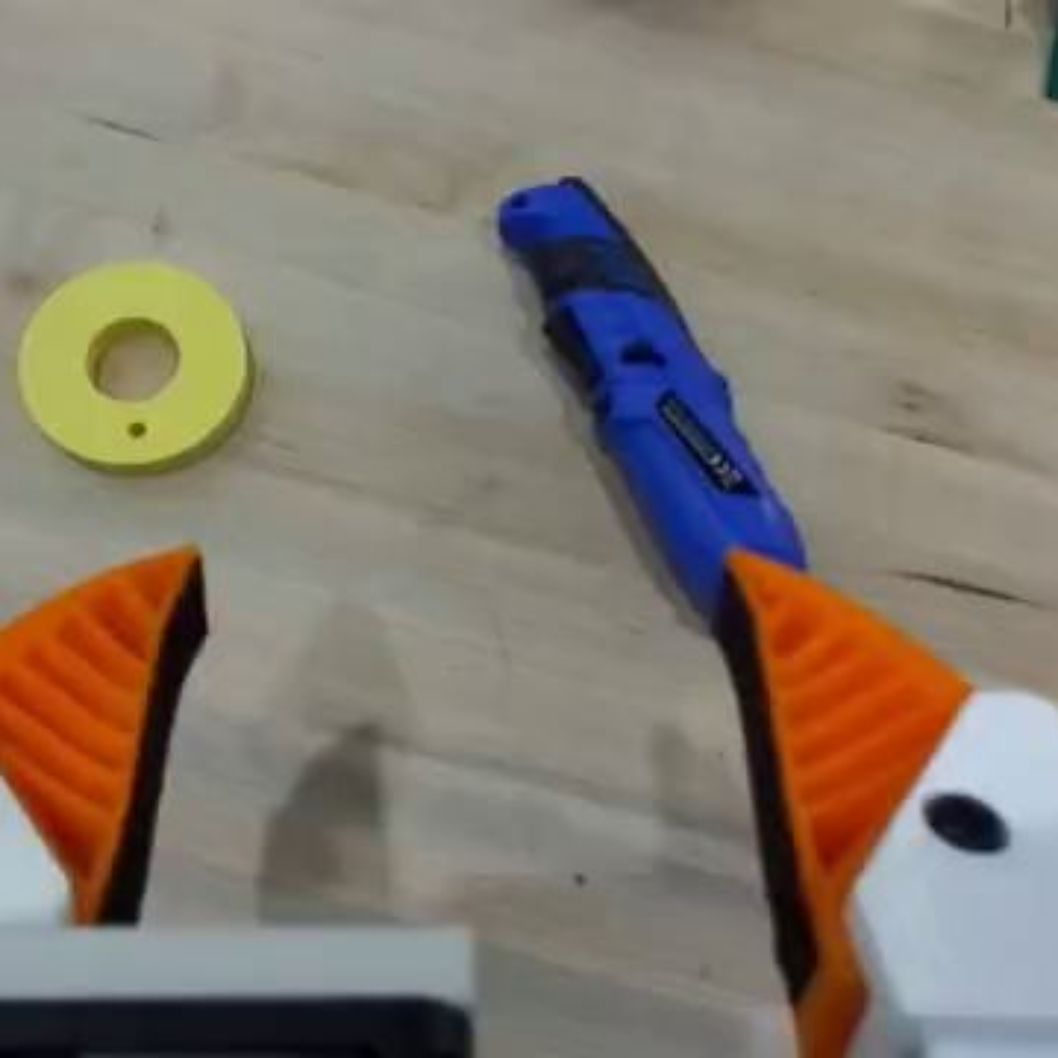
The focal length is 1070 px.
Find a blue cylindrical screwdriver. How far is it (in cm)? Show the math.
Position in the image: (645, 398)
Edges: (592, 420), (707, 362)
Span in the image = √((707 − 592)² + (420 − 362)²) = 129 px
Actual span ≈ 4.7 cm
Depth = focal length × actual span ÷ span in the image = 1070 × 4.7 ÷ 129 = 39.0 cm
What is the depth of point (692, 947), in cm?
39.2
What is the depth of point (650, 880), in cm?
39.8
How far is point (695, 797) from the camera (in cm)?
40.8
